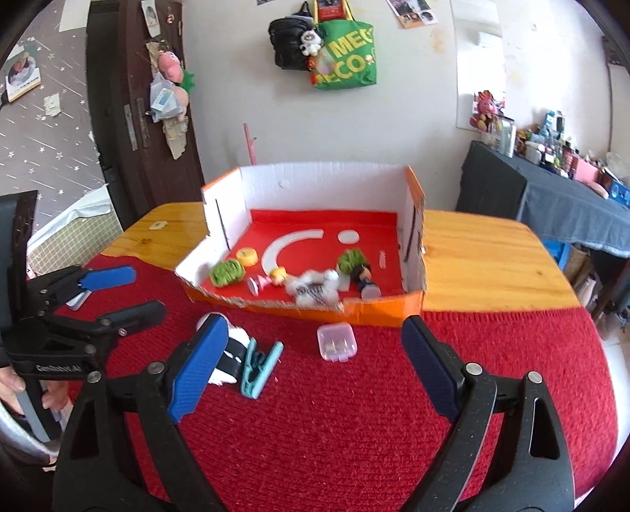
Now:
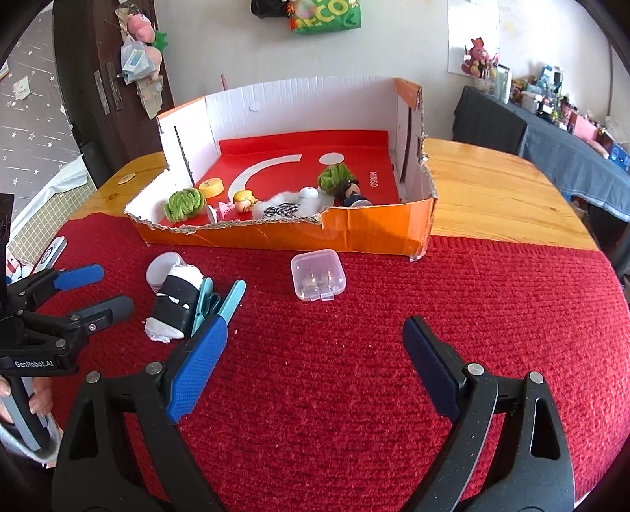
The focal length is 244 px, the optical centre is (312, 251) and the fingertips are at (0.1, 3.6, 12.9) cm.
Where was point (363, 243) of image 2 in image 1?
[371, 321]
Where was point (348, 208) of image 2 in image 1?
[362, 301]
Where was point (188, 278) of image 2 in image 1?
[238, 338]
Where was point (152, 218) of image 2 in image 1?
[198, 280]
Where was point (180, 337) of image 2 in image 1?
[233, 382]
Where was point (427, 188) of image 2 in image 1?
[421, 280]
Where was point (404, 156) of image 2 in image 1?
[408, 243]
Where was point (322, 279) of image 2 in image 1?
[339, 344]
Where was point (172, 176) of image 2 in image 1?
[213, 242]
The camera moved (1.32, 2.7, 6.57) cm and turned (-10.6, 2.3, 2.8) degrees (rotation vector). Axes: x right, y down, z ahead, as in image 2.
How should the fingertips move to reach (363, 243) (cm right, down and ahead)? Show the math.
Same point in image 1: (371, 321)
Lens distortion: too large to triangulate
Depth: about 17.1 cm
Right of the camera = (x - centre x) * depth / focal length = (363 - 312) * 17.1 / 244 = 3.6 cm
Down from the camera = (y - centre y) * depth / focal length = (243 - 251) * 17.1 / 244 = -0.6 cm
From the fingertips = (right, down, depth) - fingertips = (3.6, -0.6, 17.1) - (0.1, 3.6, 12.9) = (3.5, -4.2, 4.2) cm
Between the fingers? no
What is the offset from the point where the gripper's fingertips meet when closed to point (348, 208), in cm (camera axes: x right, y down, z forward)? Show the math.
Same point in image 1: (362, 301)
Lens distortion: small
Corrected for the turn = (362, 301) rotated by (10.6, -2.3, -2.8) degrees = (352, 253)
Shift in y = 253 - 208 = 45 px
Pixels from centre = 253 - 251 = 2 px
Depth = (focal length * move down - pixels from centre * move ahead) / shift = (244 * 2.7 - 2 * 6.57) / 45 = (658.8 - 13.14) / 45 = 645.66 / 45 = 14.3 cm
Right of the camera = (x - centre x) * depth / focal length = (348 - 312) * 14.3 / 244 = 2.1 cm
Down from the camera = (y - centre y) * depth / focal length = (208 - 251) * 14.3 / 244 = -2.5 cm
From the fingertips = (right, down, depth) - fingertips = (2.1, -2.5, 14.3) - (0.1, 3.6, 12.9) = (2.0, -6.1, 1.4) cm
Between the fingers? no
